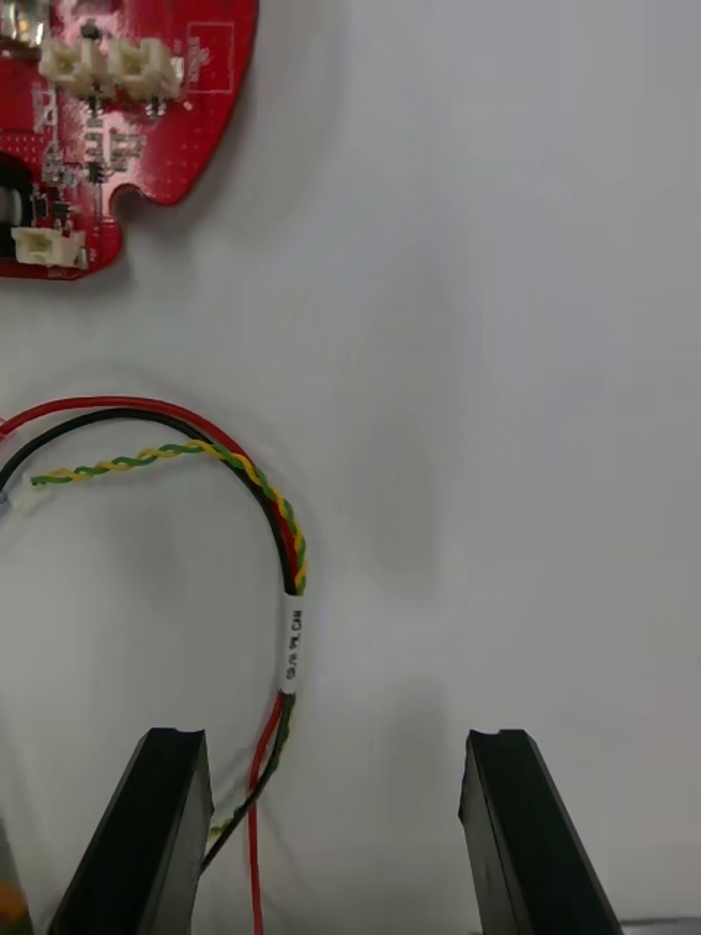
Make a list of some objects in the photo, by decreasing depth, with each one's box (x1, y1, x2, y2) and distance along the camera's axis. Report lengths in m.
- wire cable harness: [0, 396, 308, 935], 0.117 m
- red circuit board: [0, 0, 258, 280], 0.093 m

